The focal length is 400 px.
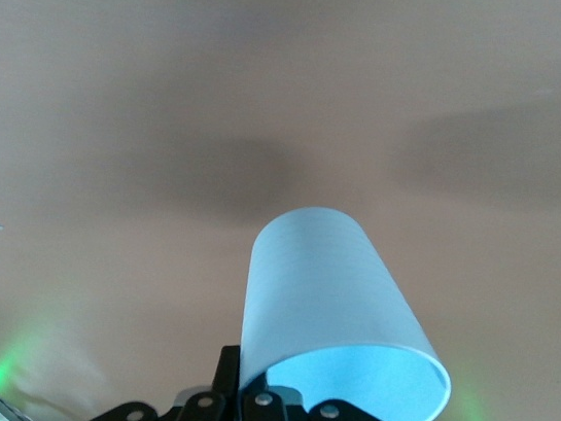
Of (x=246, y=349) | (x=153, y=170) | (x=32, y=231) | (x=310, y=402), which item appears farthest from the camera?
(x=32, y=231)

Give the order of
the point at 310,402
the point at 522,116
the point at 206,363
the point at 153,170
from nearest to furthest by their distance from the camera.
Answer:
the point at 310,402 → the point at 522,116 → the point at 153,170 → the point at 206,363

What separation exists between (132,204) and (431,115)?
25.0 centimetres

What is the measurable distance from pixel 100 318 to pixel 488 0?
1.638 feet

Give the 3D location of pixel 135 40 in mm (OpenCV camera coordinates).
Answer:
(-92, -108, 252)

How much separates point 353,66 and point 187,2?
103mm

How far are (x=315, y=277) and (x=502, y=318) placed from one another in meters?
0.29

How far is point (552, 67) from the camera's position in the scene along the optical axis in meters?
0.22

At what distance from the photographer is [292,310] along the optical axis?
127 millimetres

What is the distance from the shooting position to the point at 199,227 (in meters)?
0.35

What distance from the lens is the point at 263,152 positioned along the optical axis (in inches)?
11.35

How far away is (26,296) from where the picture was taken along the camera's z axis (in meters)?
0.49

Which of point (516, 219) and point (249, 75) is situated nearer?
point (249, 75)

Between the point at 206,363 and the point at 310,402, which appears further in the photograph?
the point at 206,363

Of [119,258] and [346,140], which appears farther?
[119,258]

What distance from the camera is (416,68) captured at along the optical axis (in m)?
0.23

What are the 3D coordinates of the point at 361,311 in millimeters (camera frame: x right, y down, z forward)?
(25, 31, 122)

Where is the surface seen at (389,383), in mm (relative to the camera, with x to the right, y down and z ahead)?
(43, 69, 157)

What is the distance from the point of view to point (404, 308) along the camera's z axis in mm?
136

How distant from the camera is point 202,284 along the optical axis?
40.6cm

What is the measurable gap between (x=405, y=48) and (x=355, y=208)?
120 millimetres

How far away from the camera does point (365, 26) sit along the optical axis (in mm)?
222

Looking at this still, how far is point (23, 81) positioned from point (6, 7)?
0.05 metres
